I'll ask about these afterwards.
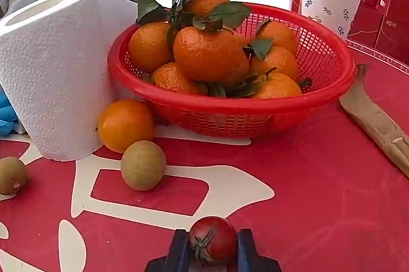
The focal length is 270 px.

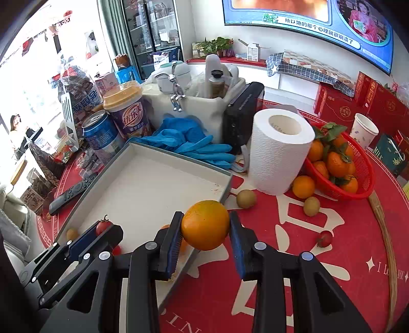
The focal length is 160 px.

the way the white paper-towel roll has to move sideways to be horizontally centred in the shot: left.
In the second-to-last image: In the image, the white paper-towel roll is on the left.
